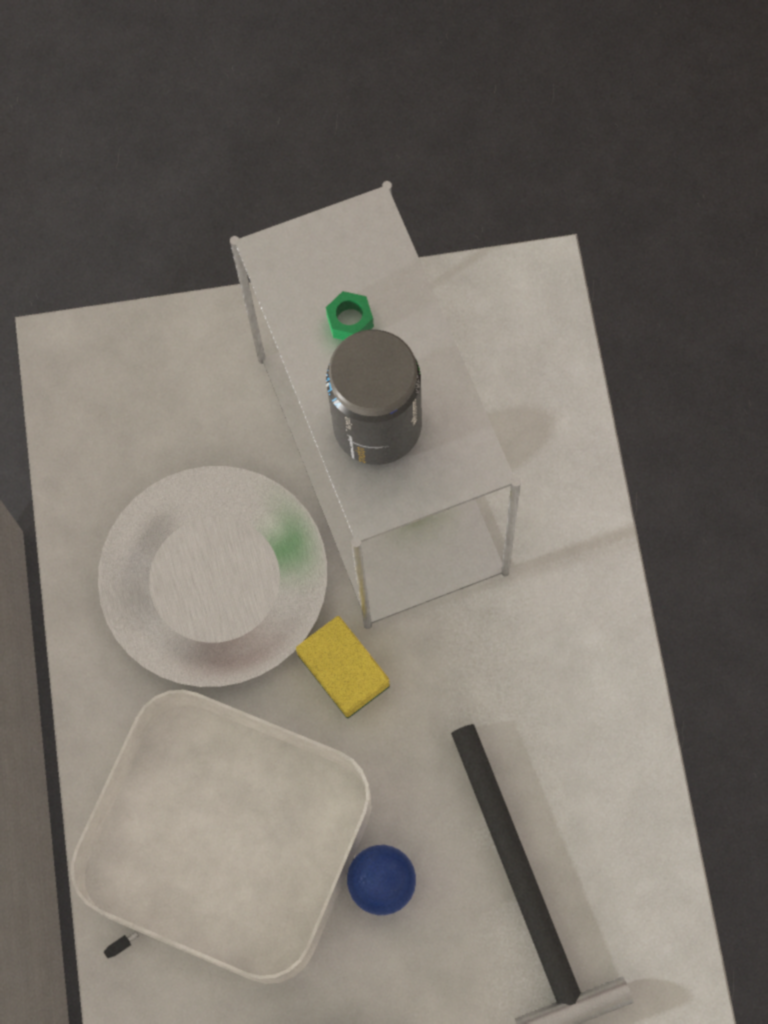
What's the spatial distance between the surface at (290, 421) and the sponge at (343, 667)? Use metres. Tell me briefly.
~0.28 m
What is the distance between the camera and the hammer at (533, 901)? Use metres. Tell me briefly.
1.80 m from the camera.
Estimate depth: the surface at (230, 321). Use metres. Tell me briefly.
About 2.03 m.
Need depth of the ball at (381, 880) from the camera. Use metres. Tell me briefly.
Maybe 1.77 m.
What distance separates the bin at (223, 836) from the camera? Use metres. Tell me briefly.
That's 1.85 m.
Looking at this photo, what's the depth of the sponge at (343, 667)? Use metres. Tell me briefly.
It's about 1.87 m away.
